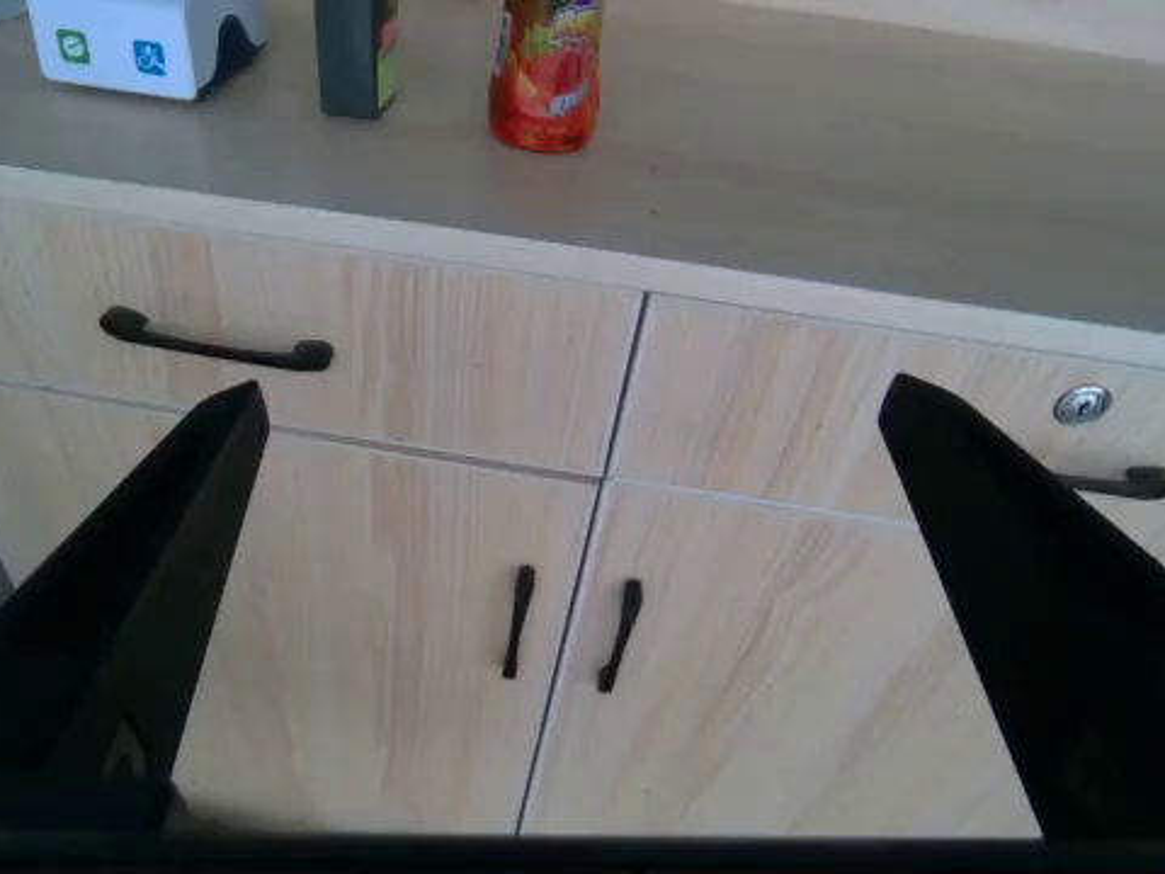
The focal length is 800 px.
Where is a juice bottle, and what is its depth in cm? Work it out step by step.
Position in the image: (549, 40)
Endpoints: (496, 72), (598, 77)
Size in pixels = √((598 − 496)² + (77 − 72)²) = 102 px
Actual size ≈ 5.4 cm
Depth = focal length × actual size ÷ size in pixels = 800 × 5.4 ÷ 102 = 42.4 cm
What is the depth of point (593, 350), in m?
0.41
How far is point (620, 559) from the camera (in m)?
0.53
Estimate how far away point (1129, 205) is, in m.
0.47
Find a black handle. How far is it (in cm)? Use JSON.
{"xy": [122, 324], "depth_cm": 43.4}
